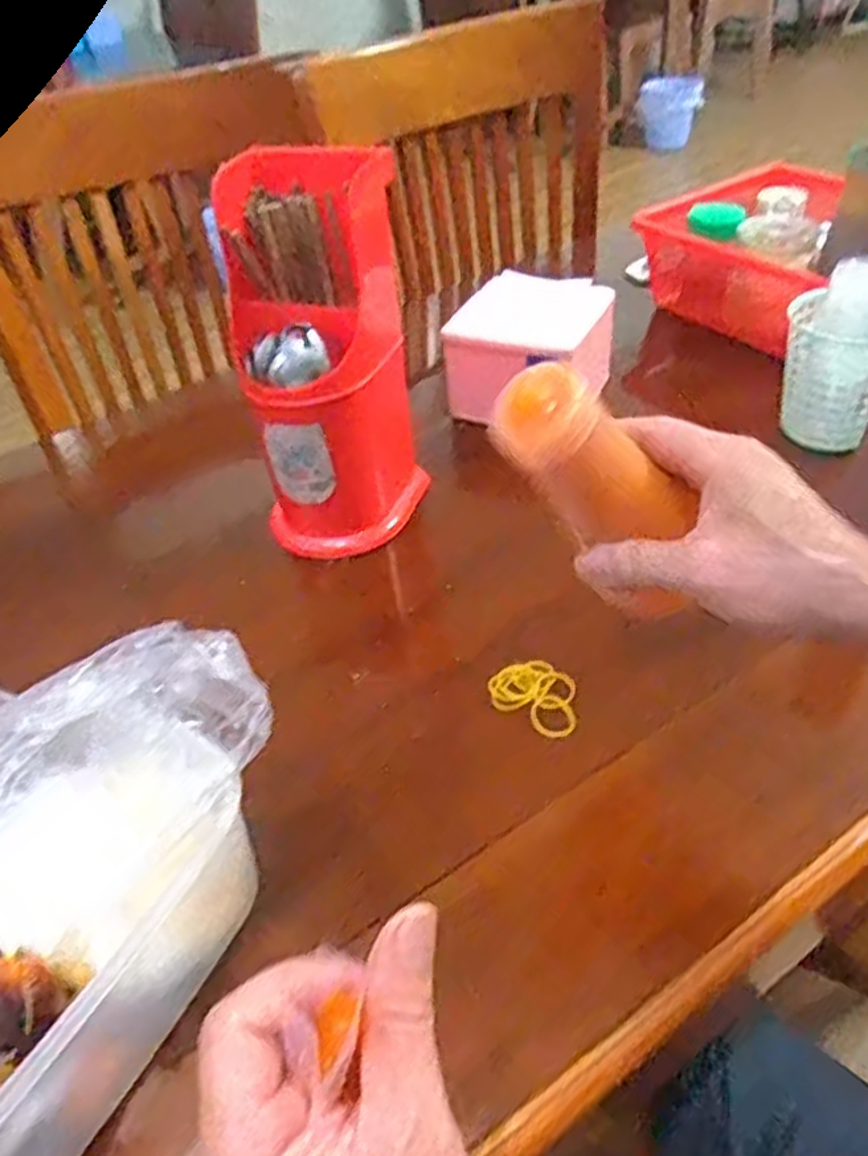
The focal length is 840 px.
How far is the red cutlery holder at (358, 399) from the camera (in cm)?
65.0
